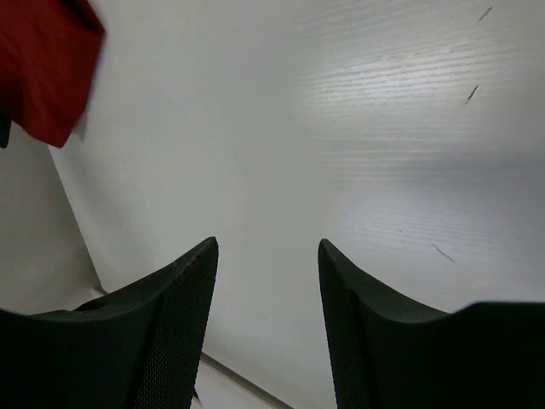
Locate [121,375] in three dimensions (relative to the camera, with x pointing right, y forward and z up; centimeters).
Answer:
(-3.0, 6.2, -3.3)

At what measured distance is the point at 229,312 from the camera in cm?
41.8

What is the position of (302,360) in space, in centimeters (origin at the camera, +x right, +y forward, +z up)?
(2.4, 35.0, -16.6)

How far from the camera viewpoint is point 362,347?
6.9 centimetres

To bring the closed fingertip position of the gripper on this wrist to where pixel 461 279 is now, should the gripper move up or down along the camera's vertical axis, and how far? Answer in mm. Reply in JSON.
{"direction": "down", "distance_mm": 29}

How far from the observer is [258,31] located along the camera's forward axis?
0.798 ft

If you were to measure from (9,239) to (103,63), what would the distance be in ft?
1.627

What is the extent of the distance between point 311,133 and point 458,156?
10.0 centimetres

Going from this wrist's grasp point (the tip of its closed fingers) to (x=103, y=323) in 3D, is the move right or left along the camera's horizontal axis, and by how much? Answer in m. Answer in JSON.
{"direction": "left", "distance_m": 0.024}

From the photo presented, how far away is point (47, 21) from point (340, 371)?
486 mm

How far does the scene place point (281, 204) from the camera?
0.950 feet

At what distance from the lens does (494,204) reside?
18.3cm

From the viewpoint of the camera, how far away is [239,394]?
1.522 ft

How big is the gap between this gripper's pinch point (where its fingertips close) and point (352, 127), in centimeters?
11.3

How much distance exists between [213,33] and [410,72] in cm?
16.8

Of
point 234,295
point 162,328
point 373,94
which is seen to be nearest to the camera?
point 162,328

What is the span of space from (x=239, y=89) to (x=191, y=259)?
0.196 metres

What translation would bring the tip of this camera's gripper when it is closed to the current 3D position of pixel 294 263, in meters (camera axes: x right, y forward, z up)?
(0.019, 0.158, -0.037)

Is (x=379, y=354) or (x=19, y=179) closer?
(x=379, y=354)

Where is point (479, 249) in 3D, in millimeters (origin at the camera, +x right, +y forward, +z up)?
(118, 196, -28)

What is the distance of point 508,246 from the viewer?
18.5 centimetres

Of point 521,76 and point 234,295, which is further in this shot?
point 234,295

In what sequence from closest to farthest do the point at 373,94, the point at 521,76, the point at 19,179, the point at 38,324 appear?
the point at 38,324 < the point at 521,76 < the point at 373,94 < the point at 19,179

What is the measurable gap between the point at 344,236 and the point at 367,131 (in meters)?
0.084

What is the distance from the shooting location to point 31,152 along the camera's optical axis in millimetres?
690

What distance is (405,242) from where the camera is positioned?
226 mm

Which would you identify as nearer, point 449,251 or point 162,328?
point 162,328
